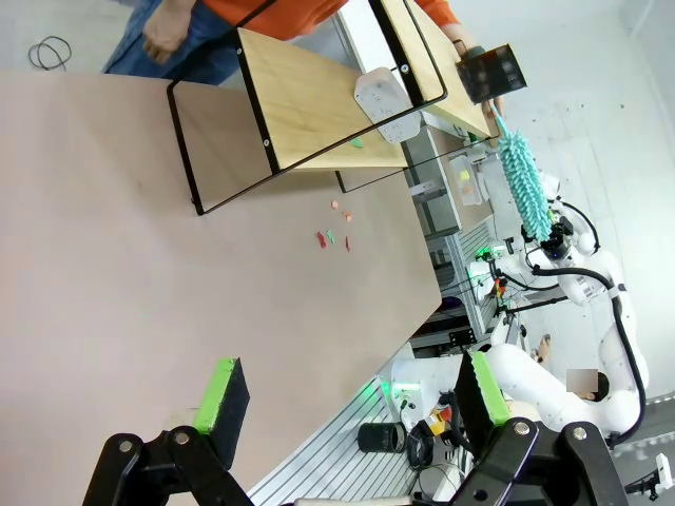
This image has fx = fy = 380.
Is it the point at (421, 263) or the point at (143, 429) that's farther from the camera?
Answer: the point at (421, 263)
Is it the point at (497, 462) or the point at (651, 277) that's farther from the camera?
Answer: the point at (651, 277)
Is it the point at (657, 327) or the point at (514, 380) that's farther from the camera?
Answer: the point at (657, 327)
From this vantage point, how far off is the point at (168, 274)? Don't use digits.
Answer: forty-five centimetres
How far apart, point to point, are the point at (421, 263) and the point at (657, 327)? Don't use digits.
Answer: three hundred fifty-eight centimetres
